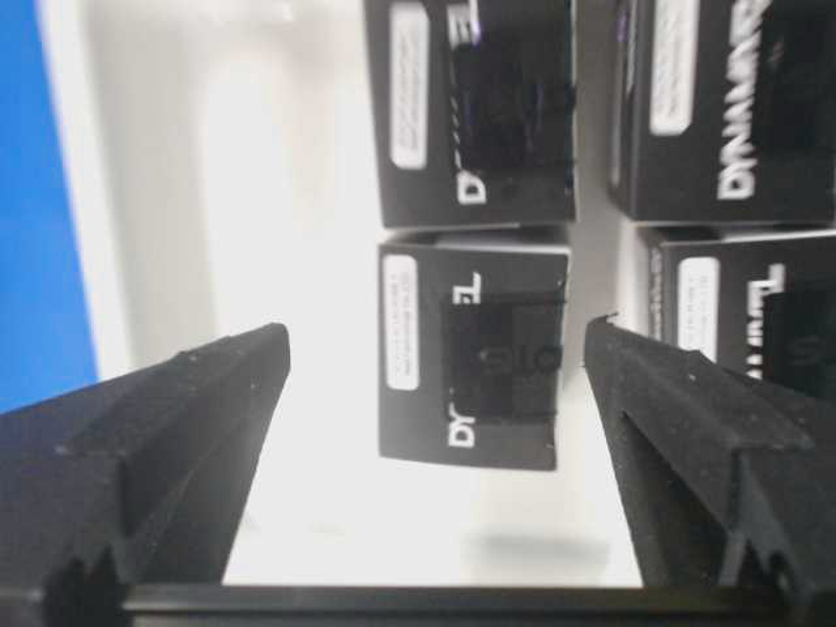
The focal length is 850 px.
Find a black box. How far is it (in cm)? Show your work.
Pixel: (474, 77)
Endpoints: (375, 114), (574, 114)
Size in the image = 574 - 375 = 199 px
Physical size: about 4.6 cm
Distance = focal length * physical size / size in the image = 850 * 4.6 / 199 = 19.6 cm
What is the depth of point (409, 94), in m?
0.197
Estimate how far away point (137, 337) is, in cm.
27.8
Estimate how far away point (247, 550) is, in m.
0.297
